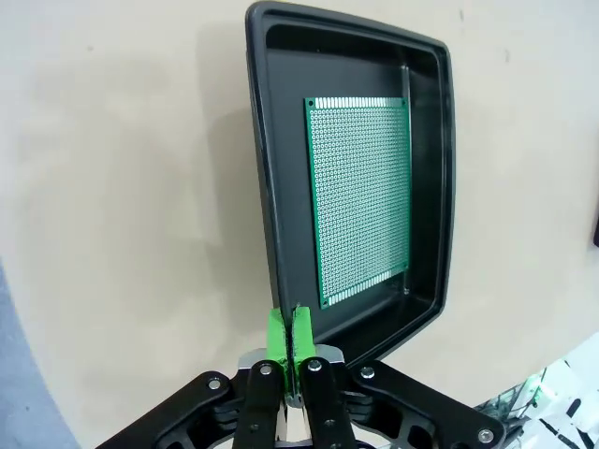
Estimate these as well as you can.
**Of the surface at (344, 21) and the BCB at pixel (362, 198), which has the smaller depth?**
the surface at (344, 21)

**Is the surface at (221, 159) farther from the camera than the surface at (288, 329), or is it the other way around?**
the surface at (221, 159)

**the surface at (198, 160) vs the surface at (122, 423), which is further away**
the surface at (122, 423)

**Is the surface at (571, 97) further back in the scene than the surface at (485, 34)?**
yes

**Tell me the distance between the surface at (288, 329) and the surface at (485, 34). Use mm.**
254 millimeters

